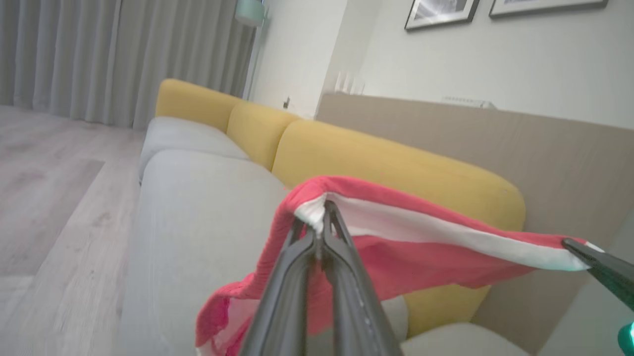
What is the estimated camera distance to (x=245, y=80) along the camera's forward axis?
3.232 m

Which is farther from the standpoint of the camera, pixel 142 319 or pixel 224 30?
pixel 224 30

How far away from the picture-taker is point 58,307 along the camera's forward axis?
0.621m

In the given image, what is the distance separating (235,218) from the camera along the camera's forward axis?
0.645 meters

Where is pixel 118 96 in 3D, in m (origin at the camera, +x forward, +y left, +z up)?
(2.581, 2.192, 1.022)

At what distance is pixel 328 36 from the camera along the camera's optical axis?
168.5 centimetres

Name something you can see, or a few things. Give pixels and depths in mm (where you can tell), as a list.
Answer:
- garment (411, 266)
- yellow backrest (396, 158): 766 mm
- beige panel (495, 148): 784 mm

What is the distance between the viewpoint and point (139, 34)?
2502mm

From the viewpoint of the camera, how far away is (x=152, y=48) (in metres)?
2.601

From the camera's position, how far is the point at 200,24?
276.2 cm

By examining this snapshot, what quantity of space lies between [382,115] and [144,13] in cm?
292.3

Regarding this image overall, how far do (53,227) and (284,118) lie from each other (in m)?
1.185

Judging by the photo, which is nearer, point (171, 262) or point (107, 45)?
point (171, 262)

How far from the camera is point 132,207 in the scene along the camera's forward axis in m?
1.201

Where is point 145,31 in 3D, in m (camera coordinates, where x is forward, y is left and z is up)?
(2.520, 1.864, 1.708)

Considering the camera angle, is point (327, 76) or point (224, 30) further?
point (224, 30)

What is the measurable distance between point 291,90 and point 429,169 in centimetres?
165.8

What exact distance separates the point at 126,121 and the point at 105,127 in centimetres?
27.5
